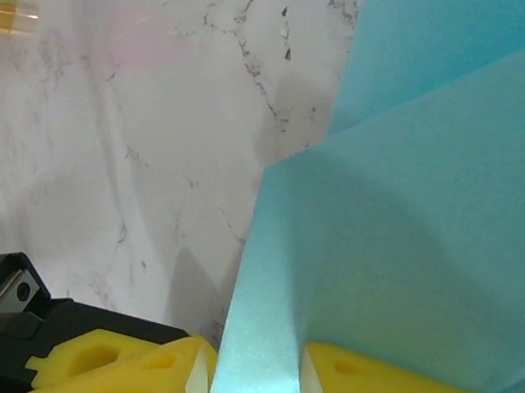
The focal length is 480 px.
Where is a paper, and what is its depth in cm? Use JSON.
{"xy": [450, 240], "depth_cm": 6.3}
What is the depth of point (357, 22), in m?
0.093
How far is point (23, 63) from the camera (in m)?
0.391
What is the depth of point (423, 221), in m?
0.065
